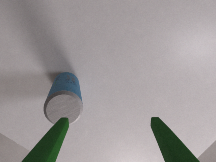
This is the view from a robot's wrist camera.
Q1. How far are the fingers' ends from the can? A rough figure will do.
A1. About 13 centimetres.

